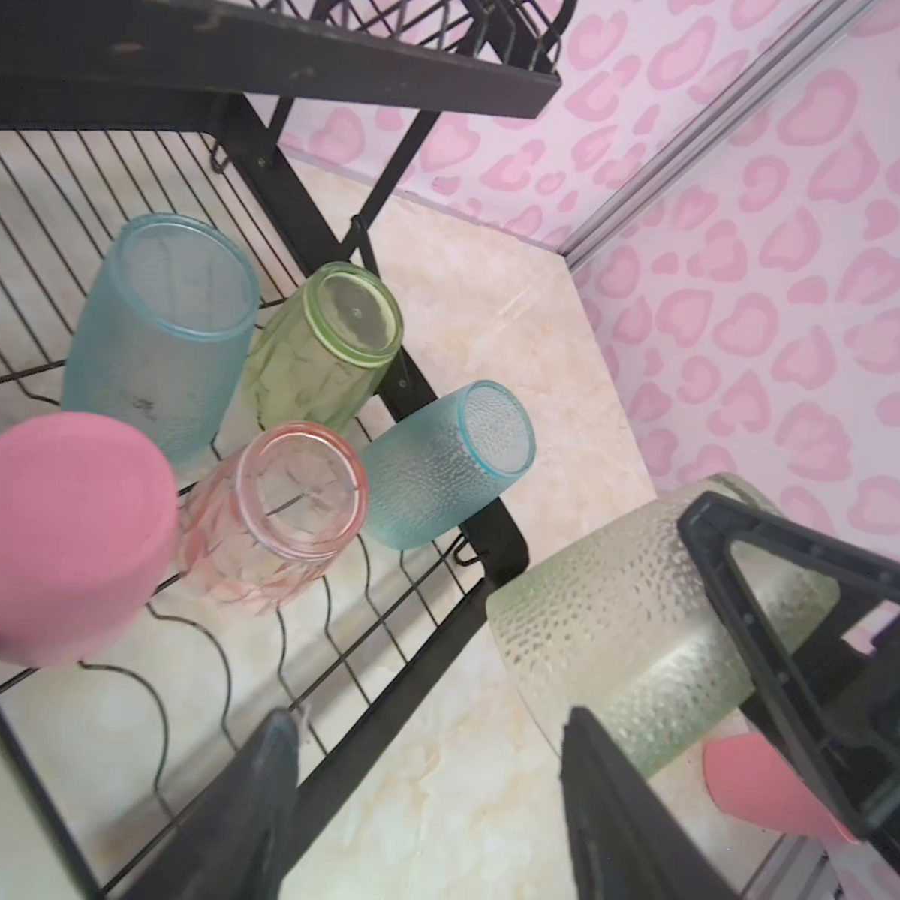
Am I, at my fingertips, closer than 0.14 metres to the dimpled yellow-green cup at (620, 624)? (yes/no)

yes

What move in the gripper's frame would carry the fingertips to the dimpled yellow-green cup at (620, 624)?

right 0.061 metres / down 0.031 metres / forward 0.056 metres

